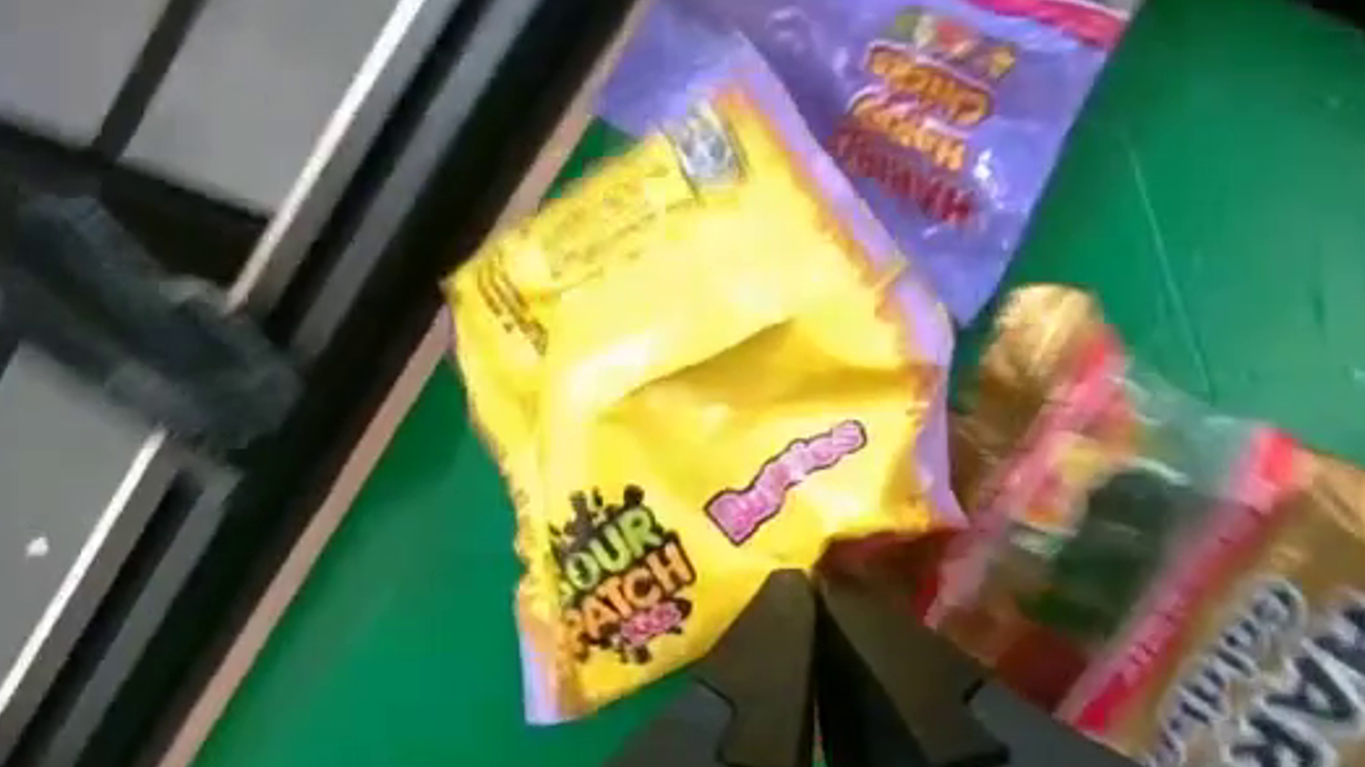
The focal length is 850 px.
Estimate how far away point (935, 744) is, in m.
0.063
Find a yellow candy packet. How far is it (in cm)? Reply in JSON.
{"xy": [708, 340], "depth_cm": 11.0}
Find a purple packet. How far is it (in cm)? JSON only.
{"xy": [933, 76], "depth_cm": 12.0}
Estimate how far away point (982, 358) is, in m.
0.120
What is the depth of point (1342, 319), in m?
0.111
